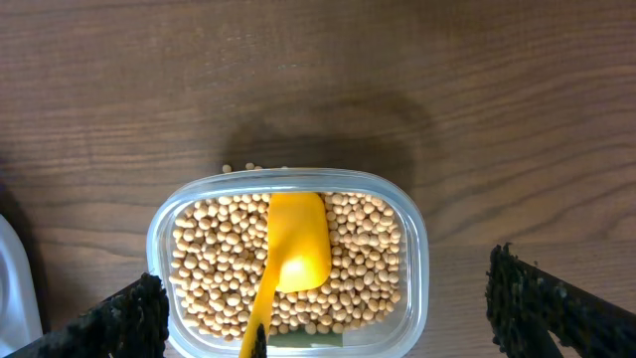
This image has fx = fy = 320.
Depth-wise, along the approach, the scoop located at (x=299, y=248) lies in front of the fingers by 7.6 centimeters.
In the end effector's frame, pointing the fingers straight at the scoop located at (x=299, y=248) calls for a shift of 0.9 centimeters left and 4.0 centimeters down.
